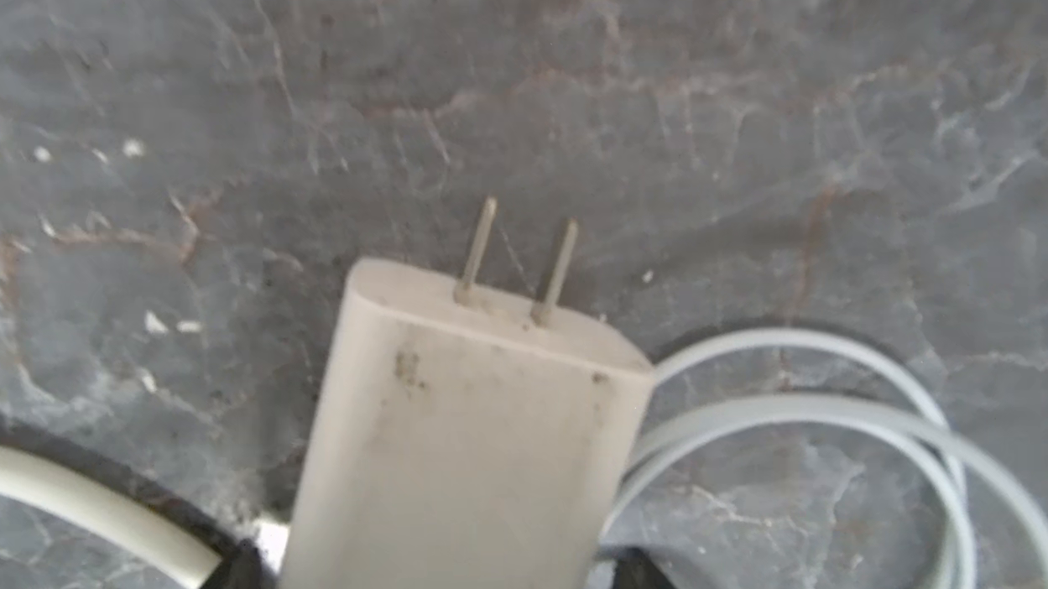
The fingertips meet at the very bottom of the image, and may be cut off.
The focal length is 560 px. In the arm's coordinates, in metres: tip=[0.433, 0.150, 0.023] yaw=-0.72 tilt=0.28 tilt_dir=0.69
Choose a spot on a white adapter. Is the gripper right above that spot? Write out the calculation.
White adapter: pixel (486, 398)
Spot straight below the gripper: (435, 569)
Error right in the image ≈ 0.007 m
Error up in the image ≈ 0.035 m
Image right, in the arm's axes = (cos(yaw), sin(yaw)) = (cos(-0.72), sin(-0.72)) = (0.752, -0.659)
Image up, in the arm's axes = (-sin(yaw), cos(yaw)) = (0.659, 0.752)
Move = error right * image right + error up * image up = 0.007 * (0.752, -0.659) + 0.035 * (0.659, 0.752) = (0.028, 0.022) m
Target = tip + move = (0.433, 0.150) + (0.028, 0.022) = (0.461, 0.172) m
Length of the move = sqrt(0.028^2 + 0.022^2) = 0.036 m
Lined up (within 0.02 m)? 0.036 >= 0.02, so no
